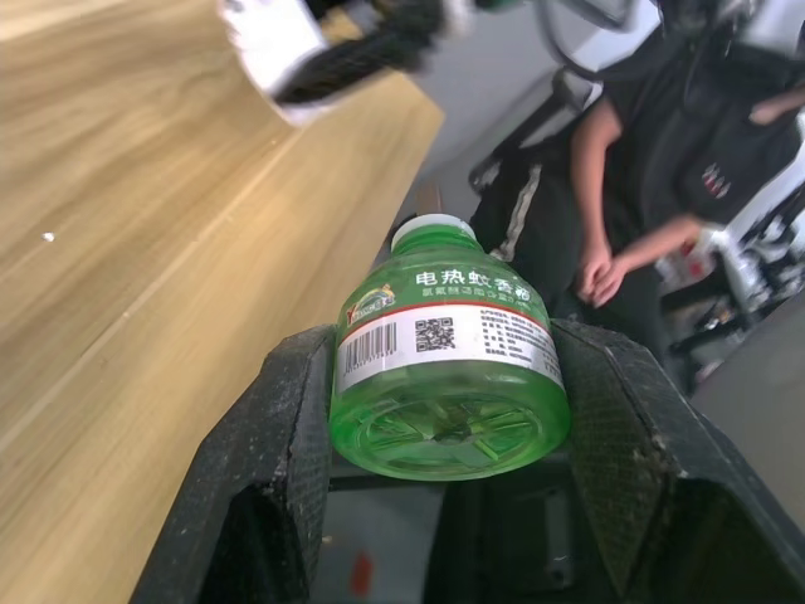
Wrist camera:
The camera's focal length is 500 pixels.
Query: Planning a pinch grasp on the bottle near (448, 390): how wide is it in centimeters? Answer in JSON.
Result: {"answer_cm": 3.8}
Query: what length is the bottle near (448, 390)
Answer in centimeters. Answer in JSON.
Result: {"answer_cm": 5.8}
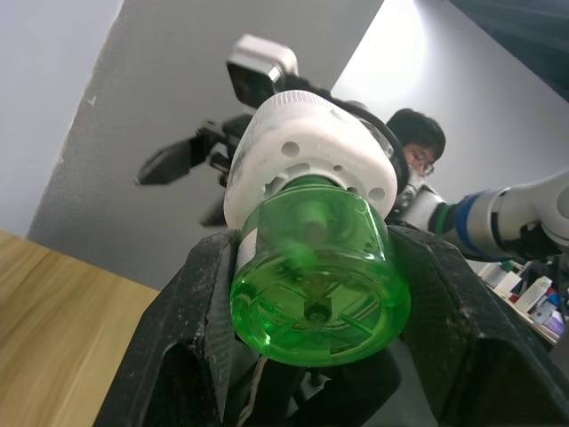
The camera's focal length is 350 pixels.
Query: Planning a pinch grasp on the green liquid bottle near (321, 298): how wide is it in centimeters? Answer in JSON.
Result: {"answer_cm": 3.9}
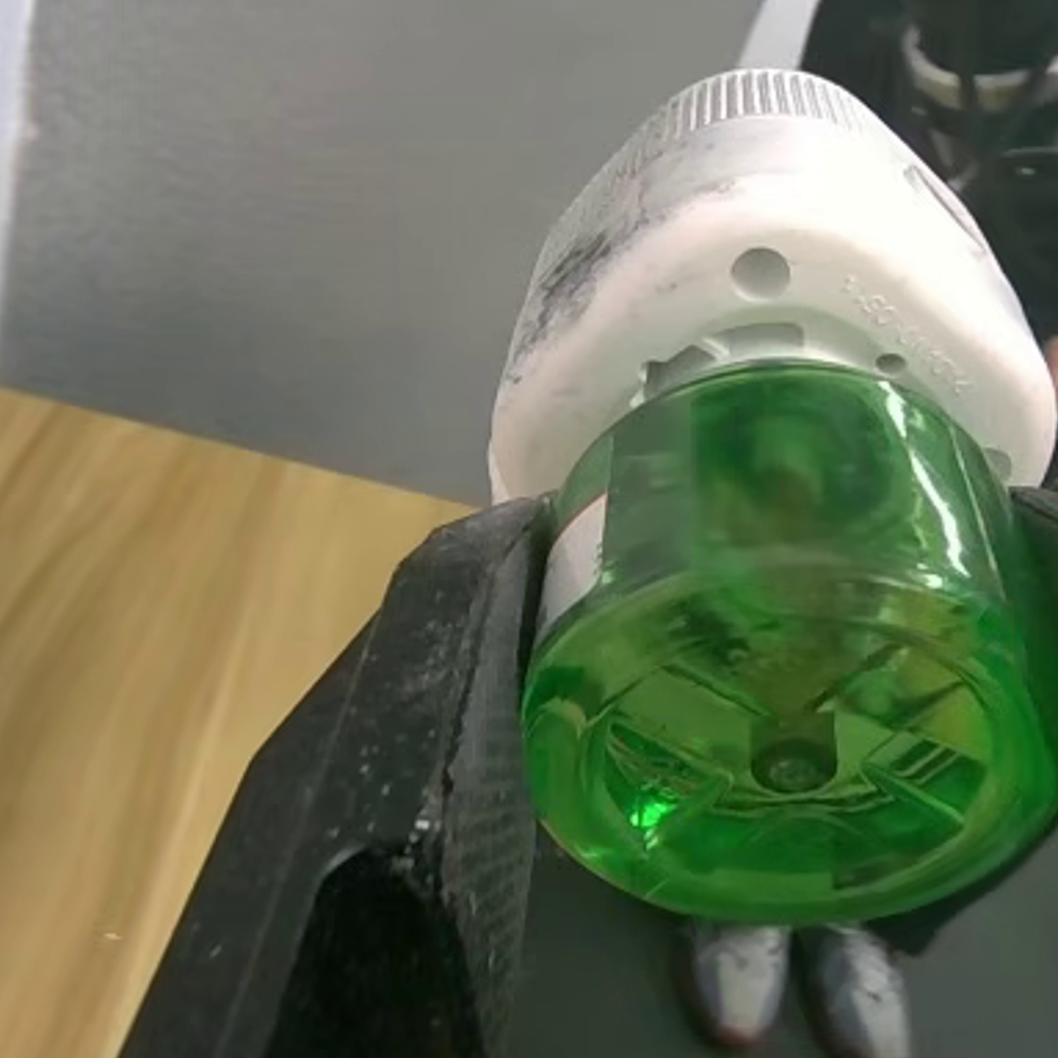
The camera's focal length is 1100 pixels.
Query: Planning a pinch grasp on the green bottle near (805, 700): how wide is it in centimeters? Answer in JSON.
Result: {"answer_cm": 3.6}
